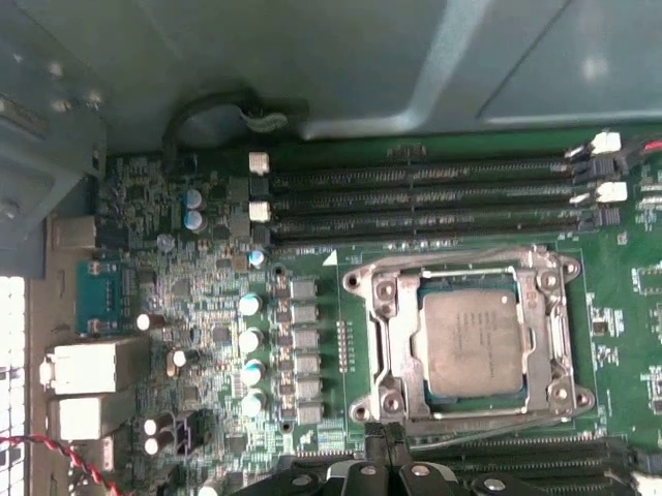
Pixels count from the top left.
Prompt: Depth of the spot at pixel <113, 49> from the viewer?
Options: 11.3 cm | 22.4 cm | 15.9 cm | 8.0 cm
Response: 11.3 cm

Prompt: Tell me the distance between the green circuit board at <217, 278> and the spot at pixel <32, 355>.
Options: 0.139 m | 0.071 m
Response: 0.071 m

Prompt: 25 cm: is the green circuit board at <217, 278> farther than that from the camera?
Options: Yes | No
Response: No

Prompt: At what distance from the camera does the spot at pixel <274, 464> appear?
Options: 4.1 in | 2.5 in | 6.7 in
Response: 6.7 in

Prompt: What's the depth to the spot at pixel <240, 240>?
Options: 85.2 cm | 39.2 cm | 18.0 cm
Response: 18.0 cm

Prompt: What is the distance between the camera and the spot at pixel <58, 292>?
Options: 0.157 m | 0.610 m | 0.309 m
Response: 0.157 m

